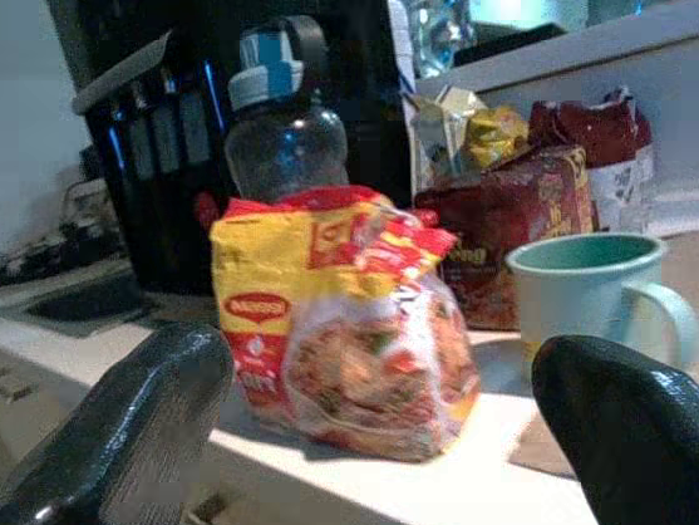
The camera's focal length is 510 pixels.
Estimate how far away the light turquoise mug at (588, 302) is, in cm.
25.3
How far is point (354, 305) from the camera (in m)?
0.25
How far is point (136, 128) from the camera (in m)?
0.55
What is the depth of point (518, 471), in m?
0.25
